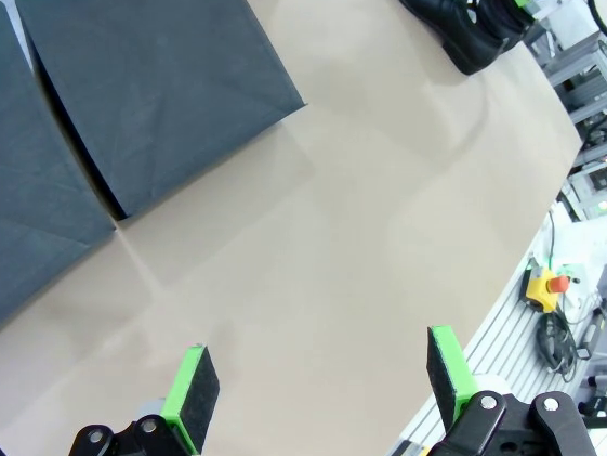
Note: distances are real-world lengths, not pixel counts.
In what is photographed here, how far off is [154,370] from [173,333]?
0.137 feet

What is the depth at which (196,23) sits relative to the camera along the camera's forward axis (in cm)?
33.6

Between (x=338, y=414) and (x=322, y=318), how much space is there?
0.360 ft

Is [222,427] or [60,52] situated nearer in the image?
[60,52]

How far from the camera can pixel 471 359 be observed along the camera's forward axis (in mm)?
667

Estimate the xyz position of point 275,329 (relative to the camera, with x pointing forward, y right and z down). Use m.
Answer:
(0.396, -0.029, 0.105)

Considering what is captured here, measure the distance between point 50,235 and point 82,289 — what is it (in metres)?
0.080

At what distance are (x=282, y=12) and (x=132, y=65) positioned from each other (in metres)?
0.278

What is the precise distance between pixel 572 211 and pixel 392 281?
254.6 cm

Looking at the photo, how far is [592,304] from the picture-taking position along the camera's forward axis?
89.3 cm

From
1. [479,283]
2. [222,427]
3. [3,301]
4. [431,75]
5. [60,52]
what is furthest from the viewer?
[431,75]

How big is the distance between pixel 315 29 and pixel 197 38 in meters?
0.235

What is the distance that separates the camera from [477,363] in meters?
0.673

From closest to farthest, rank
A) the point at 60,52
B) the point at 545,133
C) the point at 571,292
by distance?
the point at 60,52 < the point at 545,133 < the point at 571,292

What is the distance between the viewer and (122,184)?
30.2 cm

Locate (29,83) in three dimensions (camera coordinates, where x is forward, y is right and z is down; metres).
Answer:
(0.250, -0.224, -0.118)

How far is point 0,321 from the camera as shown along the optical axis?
0.238 metres

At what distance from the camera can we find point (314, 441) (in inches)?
14.99

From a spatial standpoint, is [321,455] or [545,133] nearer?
[321,455]

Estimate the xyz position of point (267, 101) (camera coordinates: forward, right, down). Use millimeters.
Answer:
(377, -36, -126)

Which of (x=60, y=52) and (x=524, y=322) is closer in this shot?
(x=60, y=52)

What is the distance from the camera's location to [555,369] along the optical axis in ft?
2.380

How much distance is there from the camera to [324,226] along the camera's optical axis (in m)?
0.446
